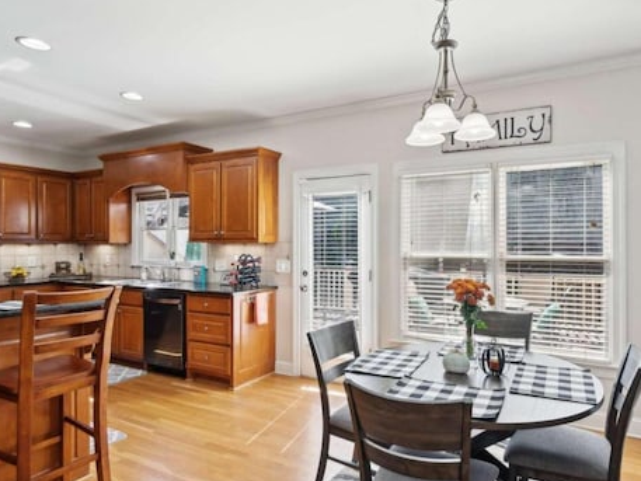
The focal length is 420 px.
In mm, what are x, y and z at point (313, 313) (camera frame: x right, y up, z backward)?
(-52, -742, -4326)

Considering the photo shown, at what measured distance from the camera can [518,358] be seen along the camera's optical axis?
2149 millimetres

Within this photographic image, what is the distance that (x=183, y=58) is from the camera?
322cm

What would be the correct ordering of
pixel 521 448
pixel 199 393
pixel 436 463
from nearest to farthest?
1. pixel 436 463
2. pixel 521 448
3. pixel 199 393

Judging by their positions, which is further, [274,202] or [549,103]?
[274,202]

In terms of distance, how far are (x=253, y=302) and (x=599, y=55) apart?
11.7 ft

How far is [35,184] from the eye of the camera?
5.80m

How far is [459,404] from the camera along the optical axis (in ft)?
4.07

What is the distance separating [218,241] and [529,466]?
3.74 meters

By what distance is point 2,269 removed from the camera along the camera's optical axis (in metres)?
5.78

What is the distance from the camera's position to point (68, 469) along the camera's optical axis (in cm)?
205

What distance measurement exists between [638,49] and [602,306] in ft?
5.95

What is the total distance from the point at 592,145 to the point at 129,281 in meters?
5.08

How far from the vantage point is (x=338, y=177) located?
4.14m

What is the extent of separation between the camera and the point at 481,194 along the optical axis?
3.39 m

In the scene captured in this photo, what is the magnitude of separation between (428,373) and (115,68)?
3.21 meters

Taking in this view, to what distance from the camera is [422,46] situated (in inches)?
113

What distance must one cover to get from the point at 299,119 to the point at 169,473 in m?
3.22

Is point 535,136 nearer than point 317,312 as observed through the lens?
Yes

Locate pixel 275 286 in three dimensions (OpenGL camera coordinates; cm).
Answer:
(-45, -49, -457)

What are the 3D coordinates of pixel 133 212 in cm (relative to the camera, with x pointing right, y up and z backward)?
(-236, 36, -575)

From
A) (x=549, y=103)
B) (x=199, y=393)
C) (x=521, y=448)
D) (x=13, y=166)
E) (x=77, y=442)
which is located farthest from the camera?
(x=13, y=166)

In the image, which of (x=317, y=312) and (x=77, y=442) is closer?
(x=77, y=442)
